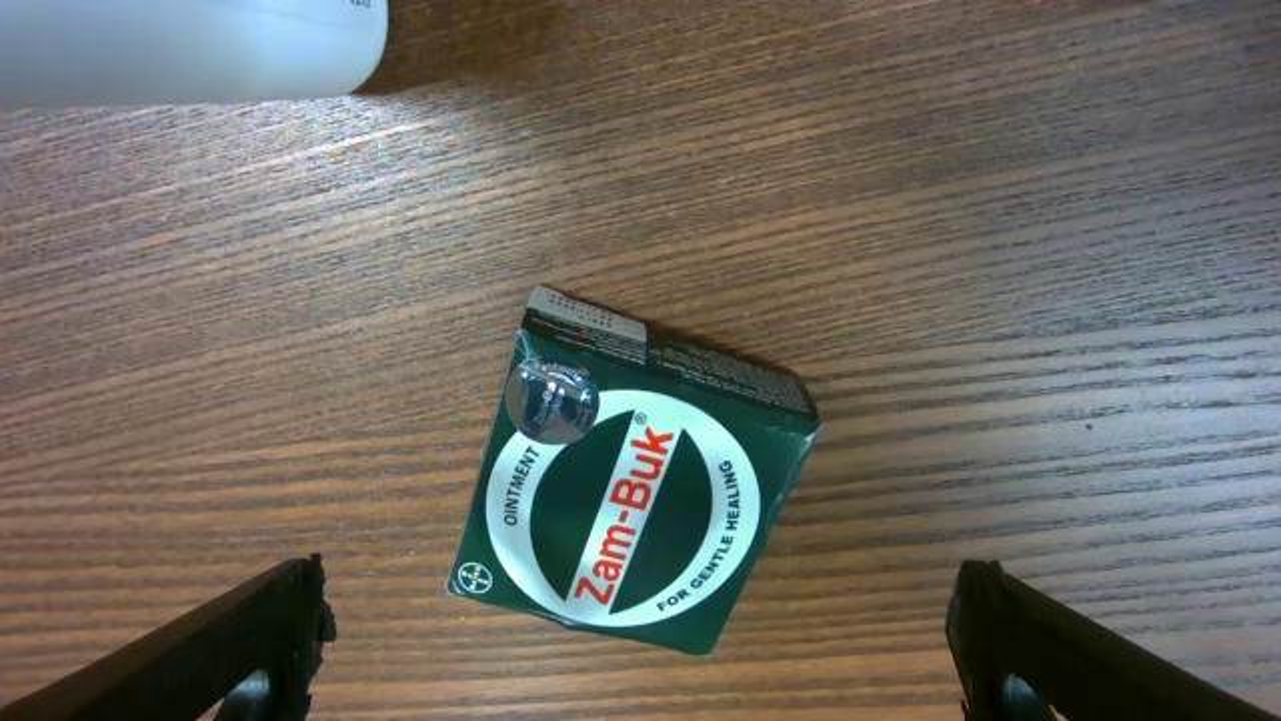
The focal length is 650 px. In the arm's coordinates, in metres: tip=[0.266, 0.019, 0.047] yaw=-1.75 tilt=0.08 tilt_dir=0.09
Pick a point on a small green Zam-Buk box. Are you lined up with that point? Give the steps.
Small green Zam-Buk box: pixel (651, 439)
Going straight down, the gripper lands at: (640, 475)
Gap right in the image ≈ 0.002 m
Gap up in the image ≈ 0.007 m
Image right, in the arm's axes = (cos(yaw), sin(yaw)) = (cos(-1.75), sin(-1.75)) = (-0.178, -0.984)
Image up, in the arm's axes = (-sin(yaw), cos(yaw)) = (0.984, -0.178)
Move = gap right × image right + gap up × image up = 0.002 × (-0.178, -0.984) + 0.007 × (0.984, -0.178) = (0.007, -0.003) m
Target = tip + move = (0.266, 0.019) + (0.007, -0.003) = (0.273, 0.016) m
Distance to move = √(0.007² + (-0.003)²) = 0.008 m
Lined up (within 0.02 m)? 0.008 < 0.02, so yes
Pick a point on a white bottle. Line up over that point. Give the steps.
White bottle: pixel (91, 51)
Going straight down, the gripper lands at: (640, 475)
Gap right in the image ≈ -0.047 m
Gap up in the image ≈ 0.071 m
Image right, in the arm's axes = (cos(yaw), sin(yaw)) = (cos(-1.75), sin(-1.75)) = (-0.178, -0.984)
Image up, in the arm's axes = (-sin(yaw), cos(yaw)) = (0.984, -0.178)
Move = gap right × image right + gap up × image up = -0.047 × (-0.178, -0.984) + 0.071 × (0.984, -0.178) = (0.078, 0.034) m
Target = tip + move = (0.266, 0.019) + (0.078, 0.034) = (0.344, 0.053) m
Distance to move = √(0.078² + 0.034²) = 0.085 m
Already lined up (within 0.02 m)? 0.085 ≥ 0.02, so no
